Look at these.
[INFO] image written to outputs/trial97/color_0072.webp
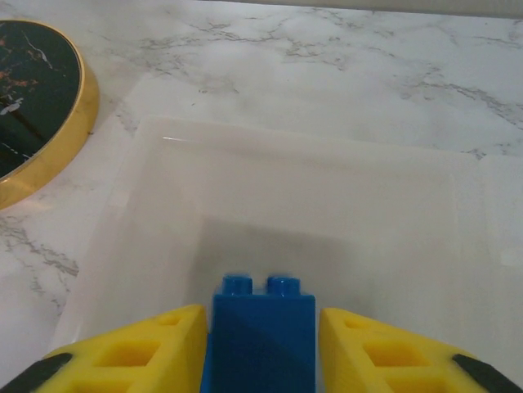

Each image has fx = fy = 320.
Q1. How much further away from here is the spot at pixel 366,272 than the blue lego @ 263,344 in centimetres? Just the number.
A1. 8

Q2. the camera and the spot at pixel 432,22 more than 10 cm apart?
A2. yes

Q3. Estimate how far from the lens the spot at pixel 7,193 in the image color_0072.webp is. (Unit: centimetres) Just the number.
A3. 19

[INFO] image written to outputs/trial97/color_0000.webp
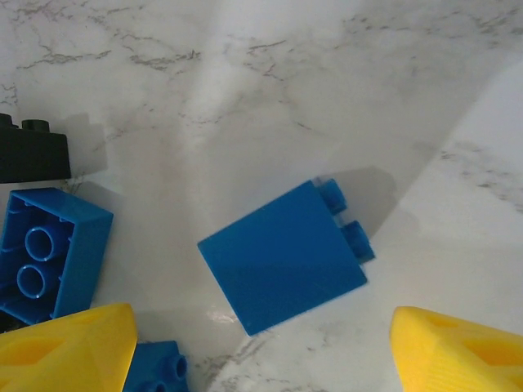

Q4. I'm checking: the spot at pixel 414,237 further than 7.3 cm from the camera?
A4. yes

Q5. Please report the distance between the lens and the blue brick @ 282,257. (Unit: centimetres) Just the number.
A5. 9

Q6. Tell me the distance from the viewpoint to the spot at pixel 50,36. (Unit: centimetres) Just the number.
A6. 13

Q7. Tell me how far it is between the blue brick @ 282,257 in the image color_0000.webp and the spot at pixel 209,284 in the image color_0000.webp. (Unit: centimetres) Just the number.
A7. 5

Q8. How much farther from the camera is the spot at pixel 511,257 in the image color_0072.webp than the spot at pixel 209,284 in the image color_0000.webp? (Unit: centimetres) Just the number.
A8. 4

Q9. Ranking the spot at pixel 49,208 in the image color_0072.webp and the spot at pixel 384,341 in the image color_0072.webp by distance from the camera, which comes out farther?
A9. spot at pixel 49,208 in the image color_0072.webp

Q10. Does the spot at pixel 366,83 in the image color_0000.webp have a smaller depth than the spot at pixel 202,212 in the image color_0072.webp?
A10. yes

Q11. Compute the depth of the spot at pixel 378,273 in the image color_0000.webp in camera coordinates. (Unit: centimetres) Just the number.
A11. 11

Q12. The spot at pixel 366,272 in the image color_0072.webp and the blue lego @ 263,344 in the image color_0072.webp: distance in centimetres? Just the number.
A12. 10

